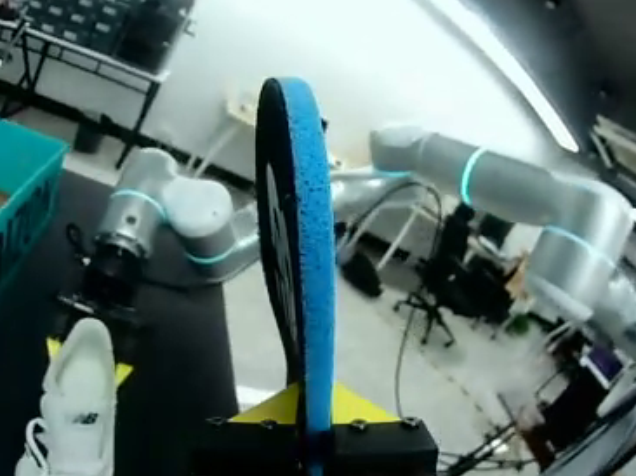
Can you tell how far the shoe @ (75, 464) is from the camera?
Approximately 0.2m
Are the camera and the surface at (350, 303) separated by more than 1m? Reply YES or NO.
YES
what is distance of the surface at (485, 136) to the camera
Approximately 3.6m
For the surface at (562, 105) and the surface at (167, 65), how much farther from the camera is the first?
Approximately 0.7m
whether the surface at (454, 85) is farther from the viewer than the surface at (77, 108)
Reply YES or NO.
YES
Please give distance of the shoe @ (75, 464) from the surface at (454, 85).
Approximately 3.8m
